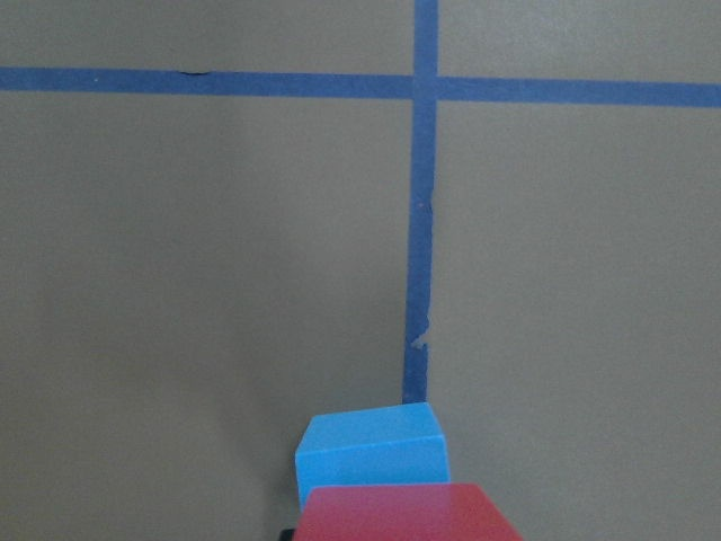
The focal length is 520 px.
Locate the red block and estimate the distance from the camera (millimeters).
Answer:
(407,513), 136 millimeters

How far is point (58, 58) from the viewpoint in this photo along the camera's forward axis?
22.0cm

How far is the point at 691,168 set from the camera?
0.216 meters

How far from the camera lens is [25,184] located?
21.9 centimetres

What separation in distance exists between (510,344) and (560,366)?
0.022 m

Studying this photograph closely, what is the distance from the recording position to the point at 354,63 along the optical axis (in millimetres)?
218

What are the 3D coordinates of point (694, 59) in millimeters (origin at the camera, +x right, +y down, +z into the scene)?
(139, -89, 217)

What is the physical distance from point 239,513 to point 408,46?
0.677 feet

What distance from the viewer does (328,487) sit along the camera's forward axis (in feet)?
0.518

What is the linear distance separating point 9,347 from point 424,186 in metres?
0.186

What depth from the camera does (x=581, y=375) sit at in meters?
0.216

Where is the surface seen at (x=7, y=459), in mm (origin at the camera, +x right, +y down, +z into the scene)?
(-148, 78, 218)

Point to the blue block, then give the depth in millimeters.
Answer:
(372,454), 165 millimeters

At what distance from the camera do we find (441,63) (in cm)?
21.8

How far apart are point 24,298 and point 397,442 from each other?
167mm

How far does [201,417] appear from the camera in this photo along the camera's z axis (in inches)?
8.55
